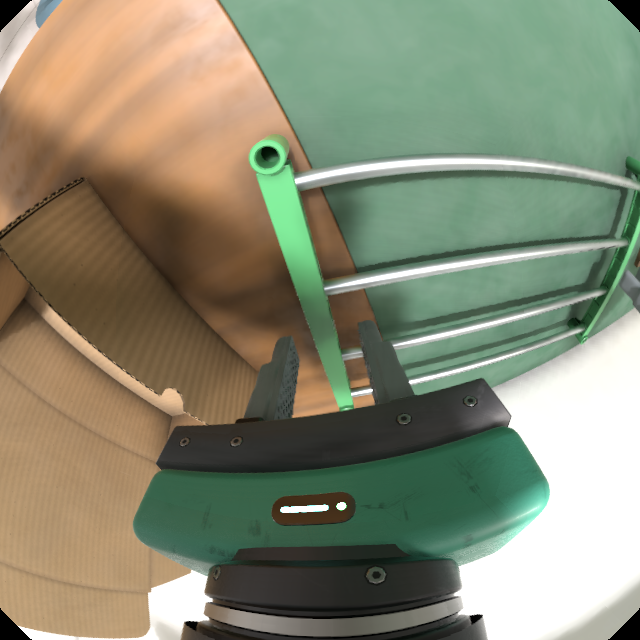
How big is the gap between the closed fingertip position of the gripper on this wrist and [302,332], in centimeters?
6.9

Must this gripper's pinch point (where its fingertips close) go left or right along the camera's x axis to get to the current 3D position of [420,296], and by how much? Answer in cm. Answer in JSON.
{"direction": "right", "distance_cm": 8.0}

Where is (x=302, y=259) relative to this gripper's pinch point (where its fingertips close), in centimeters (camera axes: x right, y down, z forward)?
(-1.4, -4.6, -2.8)

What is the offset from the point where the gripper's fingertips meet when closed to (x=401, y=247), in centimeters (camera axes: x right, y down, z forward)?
(5.3, -6.6, 1.0)

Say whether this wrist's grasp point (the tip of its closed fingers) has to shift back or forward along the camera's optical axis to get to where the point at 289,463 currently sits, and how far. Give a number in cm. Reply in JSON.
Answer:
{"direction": "back", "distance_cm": 10.3}

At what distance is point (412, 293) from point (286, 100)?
0.17m

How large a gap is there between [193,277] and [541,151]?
28.3cm

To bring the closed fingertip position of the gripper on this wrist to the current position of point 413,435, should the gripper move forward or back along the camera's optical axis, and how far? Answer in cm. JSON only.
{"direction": "back", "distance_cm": 10.4}

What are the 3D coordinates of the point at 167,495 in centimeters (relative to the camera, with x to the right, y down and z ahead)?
(-4.3, 4.9, 5.2)

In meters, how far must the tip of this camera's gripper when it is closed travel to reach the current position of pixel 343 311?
0.06

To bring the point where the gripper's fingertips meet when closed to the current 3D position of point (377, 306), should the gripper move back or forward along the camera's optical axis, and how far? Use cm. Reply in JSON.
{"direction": "forward", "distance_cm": 4.9}

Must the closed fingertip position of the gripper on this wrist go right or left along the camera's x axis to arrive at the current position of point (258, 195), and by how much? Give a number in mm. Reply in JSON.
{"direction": "left", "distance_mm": 42}

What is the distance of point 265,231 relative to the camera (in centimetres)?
15.9

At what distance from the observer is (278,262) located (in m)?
0.18

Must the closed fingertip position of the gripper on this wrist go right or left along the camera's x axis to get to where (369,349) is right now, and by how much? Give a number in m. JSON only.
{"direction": "right", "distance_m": 0.020}

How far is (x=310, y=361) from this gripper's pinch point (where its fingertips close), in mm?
102

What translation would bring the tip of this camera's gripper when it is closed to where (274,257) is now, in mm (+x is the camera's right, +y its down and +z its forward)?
(-36, -57, 10)

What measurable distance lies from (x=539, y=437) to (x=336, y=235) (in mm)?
431

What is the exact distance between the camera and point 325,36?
0.07 metres

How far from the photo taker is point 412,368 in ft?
0.94
